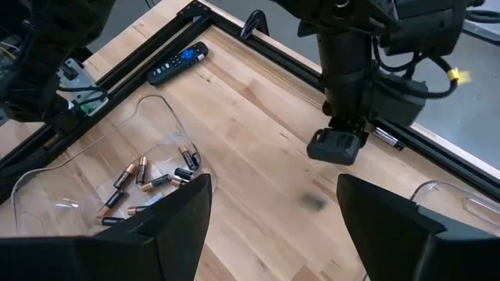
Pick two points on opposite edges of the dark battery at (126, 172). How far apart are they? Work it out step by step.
Physical size ~ 4.8 cm
Opposite edges: (115, 186), (134, 165)
Apparent size = sqrt((134 - 115)**2 + (186 - 165)**2) = 28 px
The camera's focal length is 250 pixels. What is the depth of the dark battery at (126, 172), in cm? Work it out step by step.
Depth = focal length * physical size / apparent size = 250 * 4.8 / 28 = 42.9 cm
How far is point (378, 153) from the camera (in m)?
0.394
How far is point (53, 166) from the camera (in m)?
0.496
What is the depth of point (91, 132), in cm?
51.6
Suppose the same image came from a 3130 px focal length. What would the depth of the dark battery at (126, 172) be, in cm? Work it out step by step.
Depth = focal length * physical size / apparent size = 3130 * 4.8 / 28 = 536.6 cm
